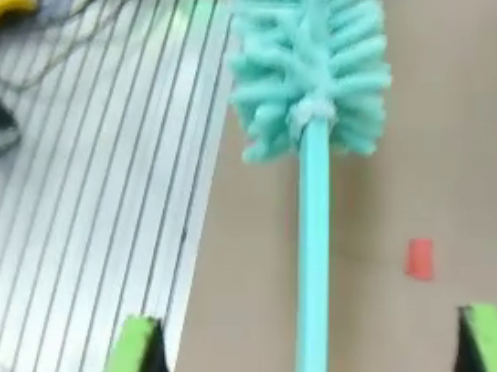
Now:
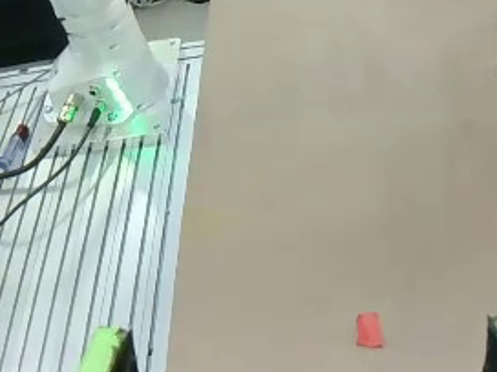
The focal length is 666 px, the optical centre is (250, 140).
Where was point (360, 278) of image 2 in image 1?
[419, 193]
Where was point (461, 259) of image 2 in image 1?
out of view
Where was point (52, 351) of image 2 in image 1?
[82, 221]
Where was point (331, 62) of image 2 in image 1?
out of view
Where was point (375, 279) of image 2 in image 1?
[435, 198]
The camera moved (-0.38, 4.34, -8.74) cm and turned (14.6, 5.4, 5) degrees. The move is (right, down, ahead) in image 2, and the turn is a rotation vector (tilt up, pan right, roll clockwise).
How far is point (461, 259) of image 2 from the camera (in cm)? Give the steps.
Match in image 1: out of view, so can't triangulate
Depth by eye: about 61.3 cm
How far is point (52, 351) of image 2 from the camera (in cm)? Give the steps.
Match in image 1: (82, 221)
Lens distortion: too large to triangulate
Depth by eye: about 82.8 cm
